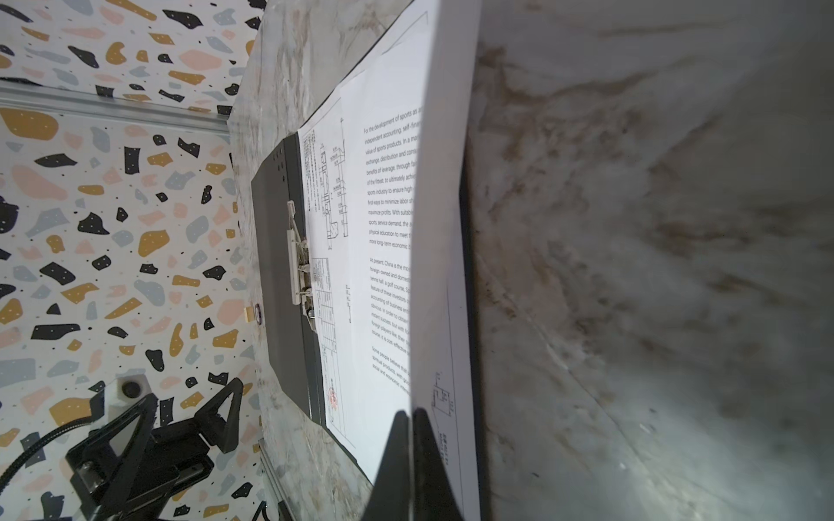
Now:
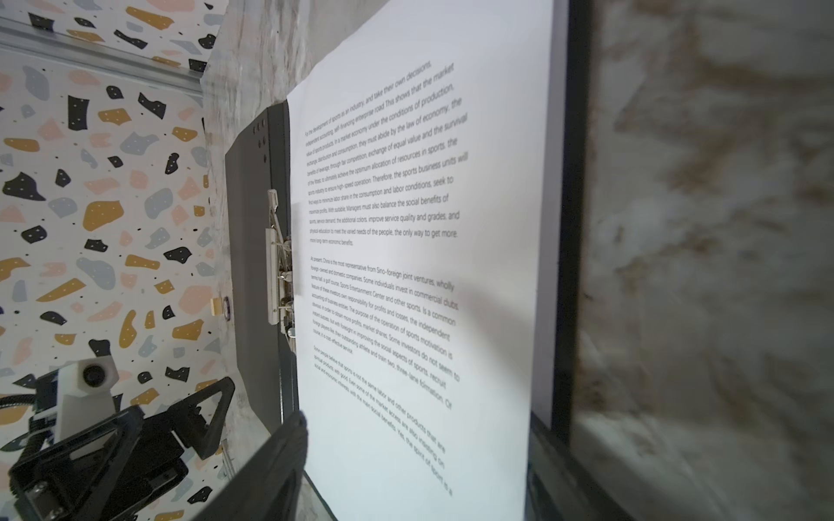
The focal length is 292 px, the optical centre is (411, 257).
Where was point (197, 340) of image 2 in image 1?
[233, 348]
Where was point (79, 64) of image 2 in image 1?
[132, 120]
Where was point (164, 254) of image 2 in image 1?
[203, 273]
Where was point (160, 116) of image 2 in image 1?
[196, 155]
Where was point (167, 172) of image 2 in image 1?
[203, 202]
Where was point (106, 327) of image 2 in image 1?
[159, 339]
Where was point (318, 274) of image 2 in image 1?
[328, 262]
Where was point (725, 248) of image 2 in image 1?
[527, 188]
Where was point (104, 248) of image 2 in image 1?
[155, 270]
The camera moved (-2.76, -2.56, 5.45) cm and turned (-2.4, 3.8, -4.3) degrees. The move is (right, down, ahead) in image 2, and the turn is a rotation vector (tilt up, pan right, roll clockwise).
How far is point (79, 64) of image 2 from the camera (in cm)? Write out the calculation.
In image 1: (132, 120)
Lens distortion: small, but non-square pixels can throw off triangulation
Estimated depth ≈ 49.0 cm
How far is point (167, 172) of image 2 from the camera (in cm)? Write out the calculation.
In image 1: (203, 202)
Lens distortion: small
With the camera's turn undone = (203, 202) rotated by (2.4, -3.8, 4.3) degrees = (176, 169)
Disparity in x = 176 - 167 = 9 px, too small to triangulate
Estimated depth ≈ 58.3 cm
